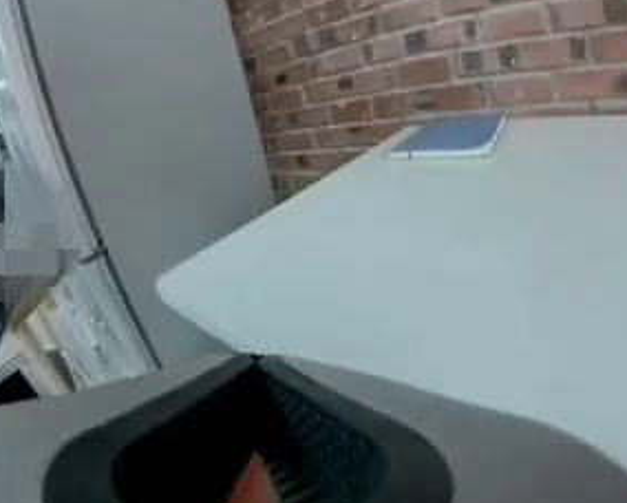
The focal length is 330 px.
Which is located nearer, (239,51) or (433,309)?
(433,309)

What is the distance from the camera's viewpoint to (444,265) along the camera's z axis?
0.240 metres

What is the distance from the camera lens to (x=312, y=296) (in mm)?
243

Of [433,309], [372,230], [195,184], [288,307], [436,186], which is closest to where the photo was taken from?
[433,309]

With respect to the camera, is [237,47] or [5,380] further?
[237,47]

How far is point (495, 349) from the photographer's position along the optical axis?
169mm

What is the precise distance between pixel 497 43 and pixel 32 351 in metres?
0.926

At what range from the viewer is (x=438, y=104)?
2.033ft

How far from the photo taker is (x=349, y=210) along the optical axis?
35.8 centimetres

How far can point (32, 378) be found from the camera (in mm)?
519

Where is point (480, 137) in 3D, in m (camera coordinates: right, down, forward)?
(0.240, -0.153, 0.441)

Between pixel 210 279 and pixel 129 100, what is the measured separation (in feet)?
1.614

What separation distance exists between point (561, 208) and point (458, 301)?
0.504ft

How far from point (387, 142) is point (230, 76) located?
1.461 feet

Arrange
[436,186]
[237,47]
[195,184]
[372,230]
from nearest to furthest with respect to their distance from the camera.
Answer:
[372,230] < [436,186] < [195,184] < [237,47]

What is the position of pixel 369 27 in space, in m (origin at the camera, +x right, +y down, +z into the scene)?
(0.132, -0.459, 0.604)

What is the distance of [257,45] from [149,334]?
77.9cm

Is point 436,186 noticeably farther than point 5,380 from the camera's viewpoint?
No

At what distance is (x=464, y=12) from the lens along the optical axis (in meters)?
0.494

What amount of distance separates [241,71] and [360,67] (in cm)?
31.7

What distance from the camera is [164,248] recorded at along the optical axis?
675mm

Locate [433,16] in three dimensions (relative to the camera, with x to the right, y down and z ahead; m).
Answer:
(0.242, -0.428, 0.527)

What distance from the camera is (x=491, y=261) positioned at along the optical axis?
0.231m
